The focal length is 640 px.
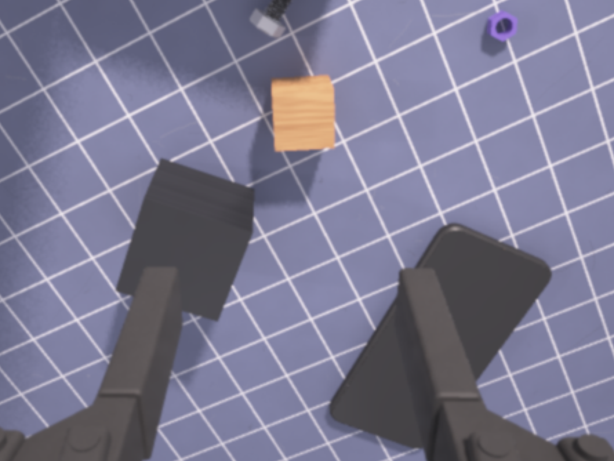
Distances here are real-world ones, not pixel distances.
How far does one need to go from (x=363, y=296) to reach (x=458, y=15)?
174mm

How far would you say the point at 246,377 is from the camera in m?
0.43

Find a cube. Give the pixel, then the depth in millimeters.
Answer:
(302, 112), 318 millimeters

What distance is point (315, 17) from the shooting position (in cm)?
32.7

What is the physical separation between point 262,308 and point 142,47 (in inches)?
6.84

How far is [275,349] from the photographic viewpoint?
1.376ft

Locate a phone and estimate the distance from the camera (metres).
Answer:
(480,314), 0.406 metres

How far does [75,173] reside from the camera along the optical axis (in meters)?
0.36

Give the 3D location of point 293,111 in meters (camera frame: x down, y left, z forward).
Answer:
(-0.059, 0.007, 0.317)

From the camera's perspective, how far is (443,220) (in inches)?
15.12

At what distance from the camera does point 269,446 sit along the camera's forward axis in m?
0.46

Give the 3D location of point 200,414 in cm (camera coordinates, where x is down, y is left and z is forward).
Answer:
(12.6, 7.3, 44.0)

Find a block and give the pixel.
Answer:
[191, 235]

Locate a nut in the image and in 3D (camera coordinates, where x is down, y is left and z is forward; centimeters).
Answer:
(509, 28), at (-10.4, -10.4, 33.2)

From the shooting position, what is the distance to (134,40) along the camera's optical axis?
32.6 cm

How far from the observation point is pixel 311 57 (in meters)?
0.34

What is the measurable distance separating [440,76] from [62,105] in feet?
0.67
